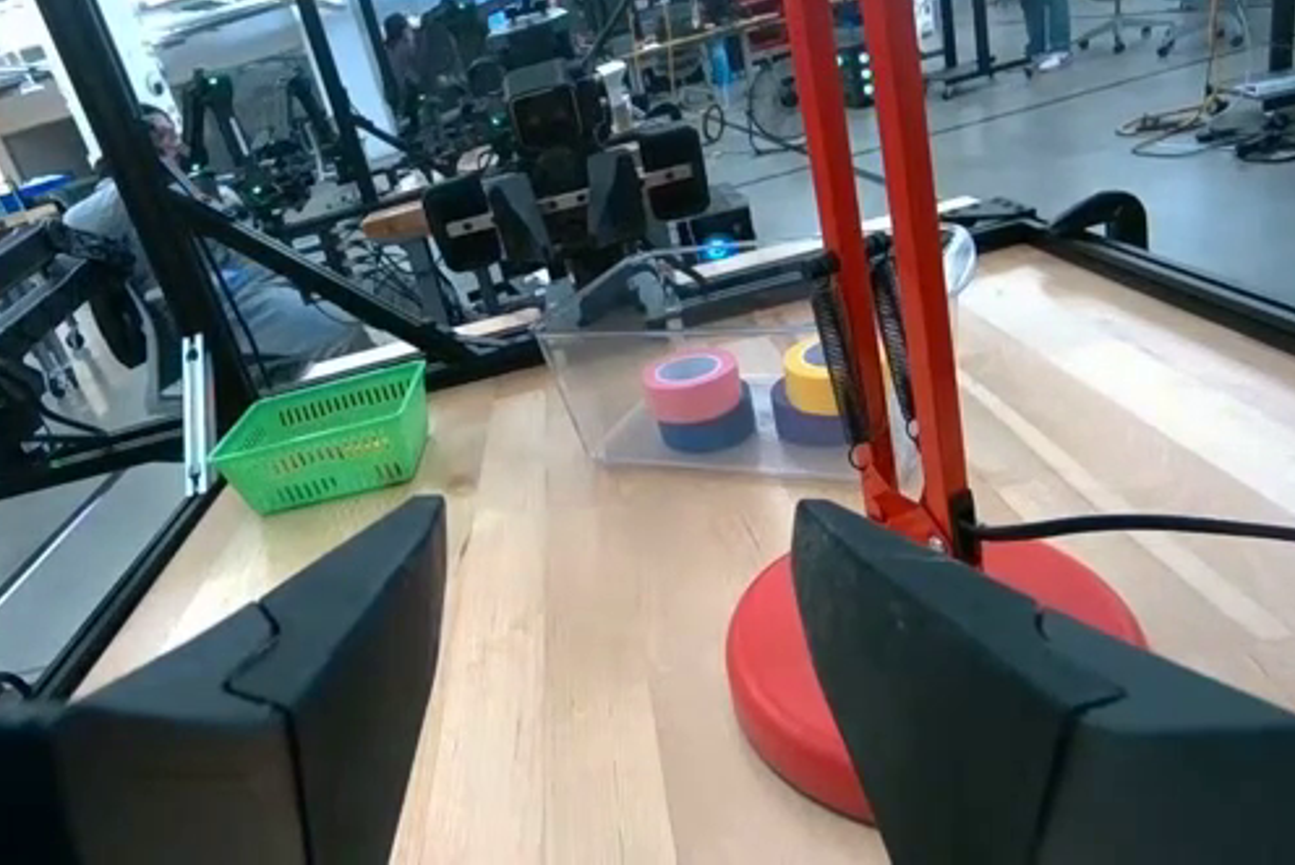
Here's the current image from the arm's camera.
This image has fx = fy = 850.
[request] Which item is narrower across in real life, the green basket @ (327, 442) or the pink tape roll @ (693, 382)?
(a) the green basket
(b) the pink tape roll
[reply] b
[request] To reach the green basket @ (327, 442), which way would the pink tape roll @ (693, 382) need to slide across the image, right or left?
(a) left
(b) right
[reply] a
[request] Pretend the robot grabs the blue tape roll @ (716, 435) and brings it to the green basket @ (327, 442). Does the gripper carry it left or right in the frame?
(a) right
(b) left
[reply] b
